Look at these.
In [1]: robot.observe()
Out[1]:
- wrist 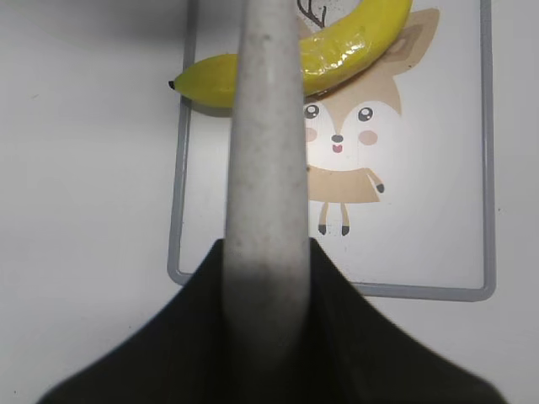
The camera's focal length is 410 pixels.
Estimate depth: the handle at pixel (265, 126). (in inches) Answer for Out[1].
Roughly 3.7 in.
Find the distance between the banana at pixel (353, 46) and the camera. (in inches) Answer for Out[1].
It's roughly 10.9 in from the lens.
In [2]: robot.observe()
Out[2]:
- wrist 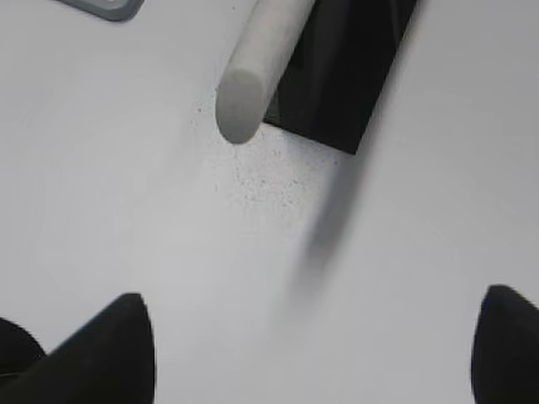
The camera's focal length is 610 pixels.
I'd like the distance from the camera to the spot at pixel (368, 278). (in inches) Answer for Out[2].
The camera is 13.3 in from the spot at pixel (368, 278).
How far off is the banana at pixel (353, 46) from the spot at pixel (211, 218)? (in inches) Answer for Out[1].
Just about 5.9 in.
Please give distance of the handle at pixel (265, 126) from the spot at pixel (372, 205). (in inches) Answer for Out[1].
About 8.1 in, straight-line.
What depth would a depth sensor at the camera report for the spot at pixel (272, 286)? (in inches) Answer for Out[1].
It's roughly 3.5 in from the lens.
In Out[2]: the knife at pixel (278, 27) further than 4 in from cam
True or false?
true
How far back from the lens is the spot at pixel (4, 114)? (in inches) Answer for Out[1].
The camera is 12.0 in from the spot at pixel (4, 114).
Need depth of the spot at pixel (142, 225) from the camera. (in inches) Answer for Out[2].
14.0 in from the camera.
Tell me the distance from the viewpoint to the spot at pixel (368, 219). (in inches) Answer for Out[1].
That's 11.2 in.
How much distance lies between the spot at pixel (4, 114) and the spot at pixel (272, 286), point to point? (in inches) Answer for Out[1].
The distance is about 11.9 in.
